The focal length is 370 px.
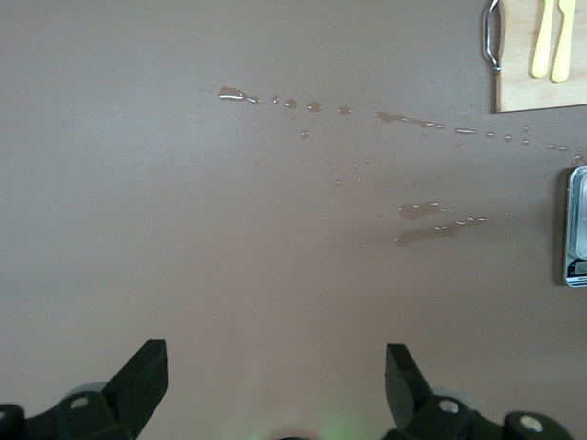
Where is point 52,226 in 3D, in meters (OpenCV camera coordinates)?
(-0.405, 0.011, 0.627)

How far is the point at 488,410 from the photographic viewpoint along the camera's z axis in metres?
0.687

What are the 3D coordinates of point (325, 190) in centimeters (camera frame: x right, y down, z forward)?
(5.3, -4.8, 60.8)

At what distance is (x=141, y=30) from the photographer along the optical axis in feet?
1.843

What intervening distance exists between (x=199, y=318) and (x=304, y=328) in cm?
18.7

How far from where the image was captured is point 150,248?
633 millimetres

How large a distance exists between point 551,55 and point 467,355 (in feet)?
1.676

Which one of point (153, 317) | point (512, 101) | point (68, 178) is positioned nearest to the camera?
point (512, 101)

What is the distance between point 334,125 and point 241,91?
154mm

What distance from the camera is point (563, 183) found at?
59.9 centimetres

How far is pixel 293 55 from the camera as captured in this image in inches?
22.29

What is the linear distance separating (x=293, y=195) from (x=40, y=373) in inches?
22.47

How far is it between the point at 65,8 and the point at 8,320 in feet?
1.745

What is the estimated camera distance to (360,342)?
66.3 centimetres

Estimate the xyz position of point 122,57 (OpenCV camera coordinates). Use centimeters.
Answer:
(-26.1, -24.9, 57.0)

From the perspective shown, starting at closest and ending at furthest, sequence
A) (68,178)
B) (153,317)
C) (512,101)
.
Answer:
(512,101), (68,178), (153,317)

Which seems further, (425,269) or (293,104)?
(425,269)

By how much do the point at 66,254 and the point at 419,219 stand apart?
1.971 feet

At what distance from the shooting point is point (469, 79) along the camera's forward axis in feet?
1.865

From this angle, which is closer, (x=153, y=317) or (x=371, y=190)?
(x=371, y=190)

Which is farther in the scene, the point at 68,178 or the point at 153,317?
the point at 153,317

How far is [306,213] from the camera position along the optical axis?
2.023ft

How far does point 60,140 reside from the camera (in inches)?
23.51
